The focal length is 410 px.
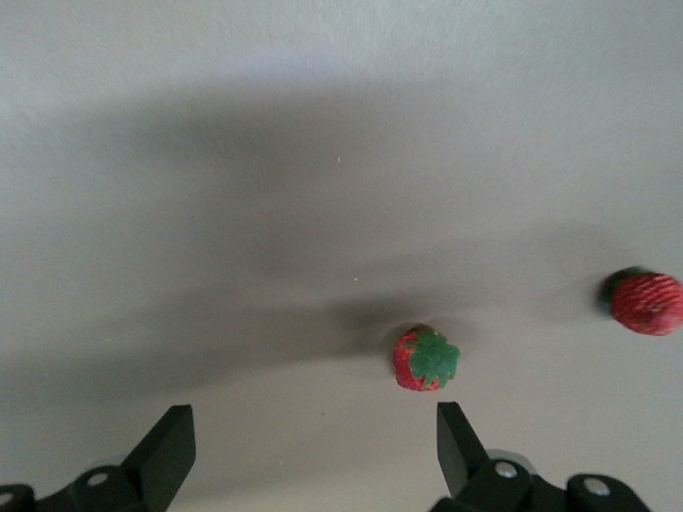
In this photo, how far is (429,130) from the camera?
0.175 metres

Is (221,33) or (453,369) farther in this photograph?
(453,369)

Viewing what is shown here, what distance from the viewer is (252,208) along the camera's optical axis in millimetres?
187

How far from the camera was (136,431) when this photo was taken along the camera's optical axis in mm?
241

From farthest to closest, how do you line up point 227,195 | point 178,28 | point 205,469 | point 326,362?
point 205,469 → point 326,362 → point 227,195 → point 178,28

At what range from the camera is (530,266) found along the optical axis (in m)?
0.202

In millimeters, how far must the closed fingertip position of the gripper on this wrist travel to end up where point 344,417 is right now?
84

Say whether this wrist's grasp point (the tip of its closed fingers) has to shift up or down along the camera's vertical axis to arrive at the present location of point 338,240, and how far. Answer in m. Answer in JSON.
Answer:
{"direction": "up", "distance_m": 0.068}

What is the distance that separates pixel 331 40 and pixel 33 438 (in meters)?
0.275

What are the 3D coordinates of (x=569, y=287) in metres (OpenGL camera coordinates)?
(0.114, -0.015, -0.207)

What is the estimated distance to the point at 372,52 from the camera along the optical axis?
162mm

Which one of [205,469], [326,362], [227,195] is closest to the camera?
[227,195]

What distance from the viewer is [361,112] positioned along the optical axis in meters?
0.171

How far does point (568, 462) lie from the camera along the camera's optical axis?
0.258 meters

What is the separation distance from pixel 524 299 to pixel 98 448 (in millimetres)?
260

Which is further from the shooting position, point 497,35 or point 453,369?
point 453,369

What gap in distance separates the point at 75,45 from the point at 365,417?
226 mm

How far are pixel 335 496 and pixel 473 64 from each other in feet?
0.858

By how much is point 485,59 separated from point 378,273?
0.338 ft

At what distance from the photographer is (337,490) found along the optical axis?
0.265m

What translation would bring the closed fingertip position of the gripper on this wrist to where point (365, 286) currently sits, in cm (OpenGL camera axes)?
(2.1, 4.6, -4.1)

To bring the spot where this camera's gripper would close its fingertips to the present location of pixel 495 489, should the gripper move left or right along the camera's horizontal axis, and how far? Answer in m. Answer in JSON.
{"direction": "right", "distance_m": 0.047}

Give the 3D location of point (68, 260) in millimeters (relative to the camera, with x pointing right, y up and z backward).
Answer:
(-132, -1, -196)

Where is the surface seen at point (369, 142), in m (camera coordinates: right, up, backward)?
(0.011, 0.049, -0.176)

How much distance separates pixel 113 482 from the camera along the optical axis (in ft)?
0.332

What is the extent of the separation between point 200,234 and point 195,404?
0.105 metres
